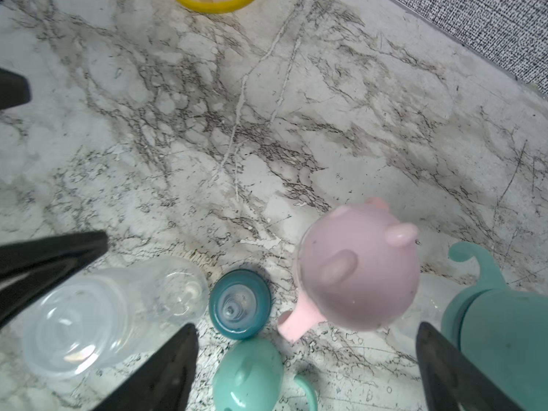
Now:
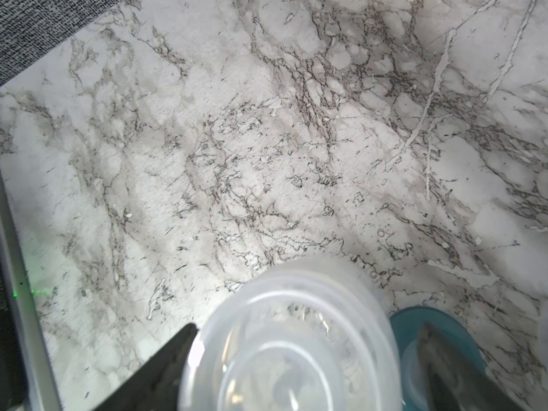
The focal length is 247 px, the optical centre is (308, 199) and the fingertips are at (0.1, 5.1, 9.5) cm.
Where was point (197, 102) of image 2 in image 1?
[43, 158]
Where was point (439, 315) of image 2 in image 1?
[246, 272]
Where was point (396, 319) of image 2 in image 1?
[219, 281]
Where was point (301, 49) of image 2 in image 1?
[133, 100]
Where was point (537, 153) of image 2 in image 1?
[299, 157]
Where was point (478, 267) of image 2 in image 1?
[269, 236]
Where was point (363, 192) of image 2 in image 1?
[194, 205]
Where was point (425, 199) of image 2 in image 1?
[236, 201]
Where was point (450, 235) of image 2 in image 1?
[252, 220]
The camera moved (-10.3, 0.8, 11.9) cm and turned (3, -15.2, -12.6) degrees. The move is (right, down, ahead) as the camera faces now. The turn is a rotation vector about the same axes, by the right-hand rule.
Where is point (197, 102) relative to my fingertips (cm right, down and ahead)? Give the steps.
In image 1: (43, 158)
Lens distortion: small, but non-square pixels can throw off triangulation
Estimated depth ~ 26.8 cm
Right of the camera ~ -12.0 cm
Down from the camera ~ -9.8 cm
From the fingertips = (right, down, depth) - fingertips = (-12.0, -9.8, 26.8) - (0.1, 5.1, 9.5) = (-12.1, -14.9, 17.3) cm
Between the fingers? no
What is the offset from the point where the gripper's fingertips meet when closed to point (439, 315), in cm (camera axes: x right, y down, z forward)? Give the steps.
In image 1: (246, 272)
Lens distortion: small
With the camera's turn undone = (246, 272) rotated by (-3, 15.2, 12.6) degrees = (296, 275)
Shift in x = 296 - 439 = -143 px
Pixels from centre = 296 - 308 = -12 px
Depth = (focal length * move right - pixels from centre * move ahead) / shift = (247 * (-10.3) - (-12) * 11.9) / (-143) = (-2544.1 - (-142.8)) / (-143) = -2401.3 / (-143) = 16.8 cm
Right of the camera ~ 9.0 cm
Down from the camera ~ 7.4 cm
From the fingertips = (right, down, depth) - fingertips = (9.0, 7.4, 16.8) - (0.1, 5.1, 9.5) = (8.9, 2.3, 7.3) cm
Between the fingers? no
